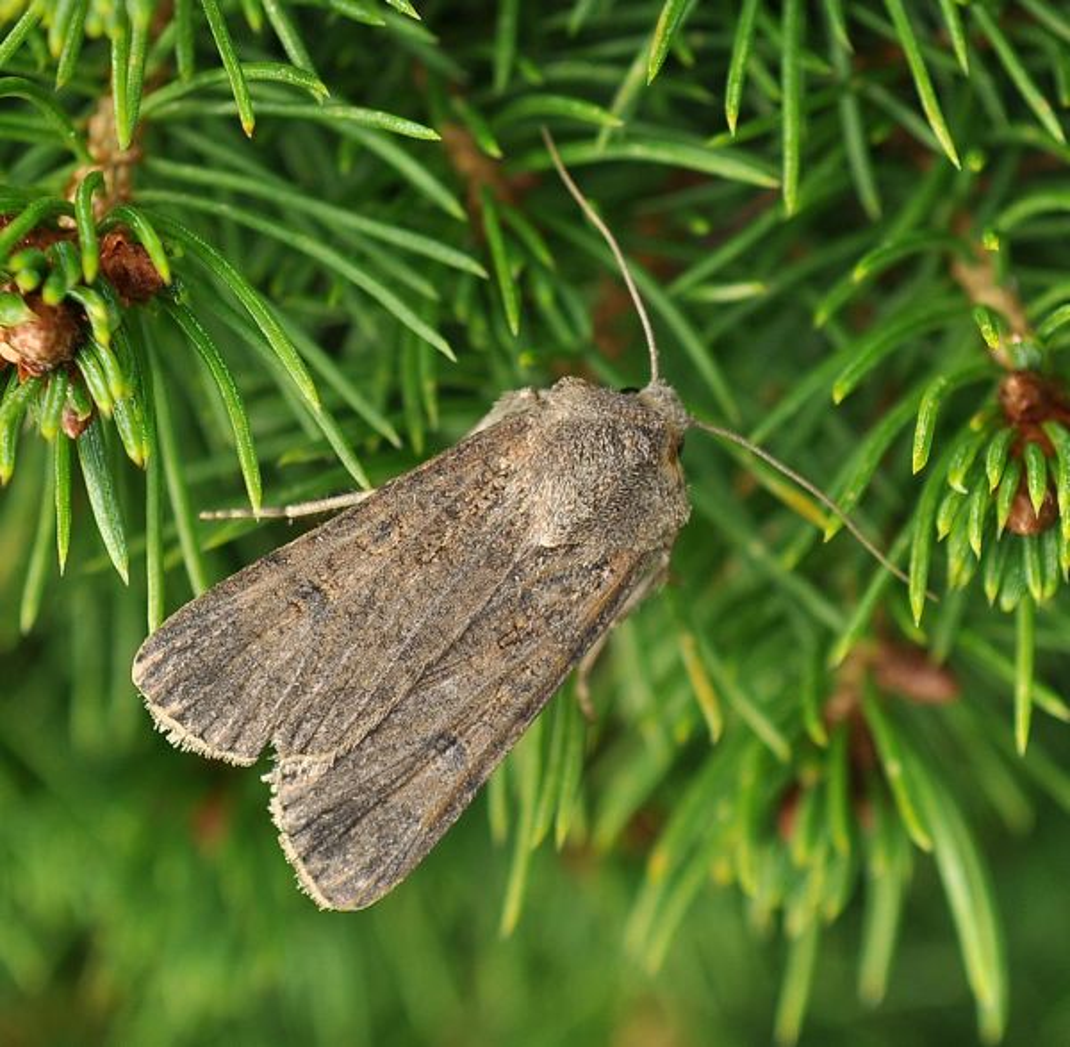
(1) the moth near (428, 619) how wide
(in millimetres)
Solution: 10 millimetres
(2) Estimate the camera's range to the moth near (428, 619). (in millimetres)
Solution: 65 millimetres
